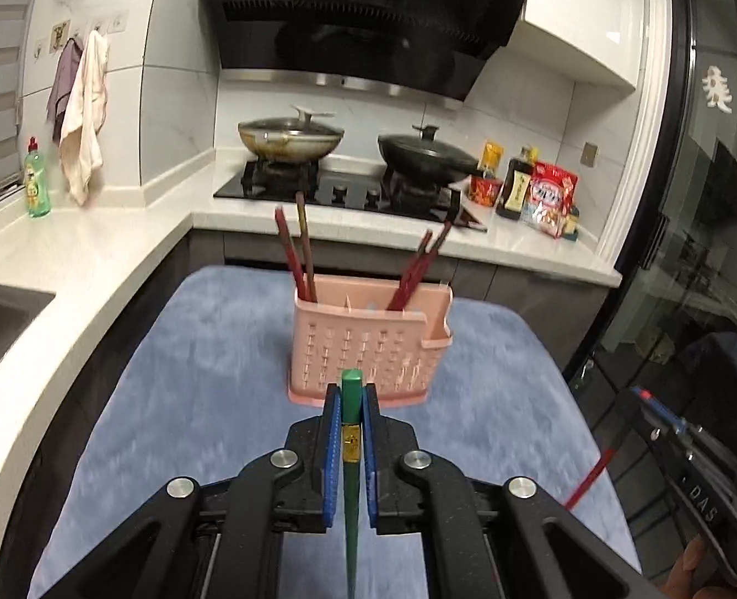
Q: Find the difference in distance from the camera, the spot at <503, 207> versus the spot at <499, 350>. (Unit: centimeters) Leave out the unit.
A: 53.2
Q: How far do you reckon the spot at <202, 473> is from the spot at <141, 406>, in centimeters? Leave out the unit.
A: 12.1
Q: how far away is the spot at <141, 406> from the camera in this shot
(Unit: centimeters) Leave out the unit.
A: 32.9
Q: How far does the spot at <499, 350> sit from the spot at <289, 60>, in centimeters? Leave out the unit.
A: 108.5
